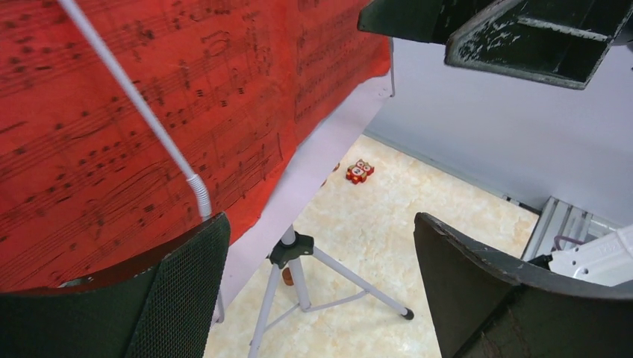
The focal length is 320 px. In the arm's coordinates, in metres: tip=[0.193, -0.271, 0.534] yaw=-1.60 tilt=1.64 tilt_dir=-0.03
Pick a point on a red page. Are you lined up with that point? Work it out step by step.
Red page: pixel (245, 67)
Spot straight below the gripper: below the image
Offset right in the image ≈ -0.039 m
Offset up in the image ≈ 0.071 m
Image right, in the arm's axes = (cos(yaw), sin(yaw)) = (cos(-1.60), sin(-1.60)) = (-0.029, -1.000)
Image up, in the arm's axes = (-sin(yaw), cos(yaw)) = (1.000, -0.029)
Move = offset right × image right + offset up × image up = -0.039 × (-0.029, -1.000) + 0.071 × (1.000, -0.029) = (0.072, 0.037) m
New position = tip + move = (0.193, -0.271) + (0.072, 0.037) = (0.265, -0.234) m
Length of the move = √(0.072² + 0.037²) = 0.081 m
Lined up (within 0.02 m)? 0.081 ≥ 0.02, so no
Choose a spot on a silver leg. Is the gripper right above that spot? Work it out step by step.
Silver leg: pixel (319, 255)
Spot straight below the gripper: below the image
Offset right in the image ≈ -0.020 m
Offset up in the image ≈ 0.148 m
Image right, in the arm's axes = (cos(yaw), sin(yaw)) = (cos(-1.60), sin(-1.60)) = (-0.029, -1.000)
Image up, in the arm's axes = (-sin(yaw), cos(yaw)) = (1.000, -0.029)
Move = offset right × image right + offset up × image up = -0.020 × (-0.029, -1.000) + 0.148 × (1.000, -0.029) = (0.149, 0.016) m
New position = tip + move = (0.193, -0.271) + (0.149, 0.016) = (0.342, -0.255) m
Length of the move = √(0.149² + 0.016²) = 0.150 m
Lined up (within 0.02 m)? 0.150 ≥ 0.02, so no
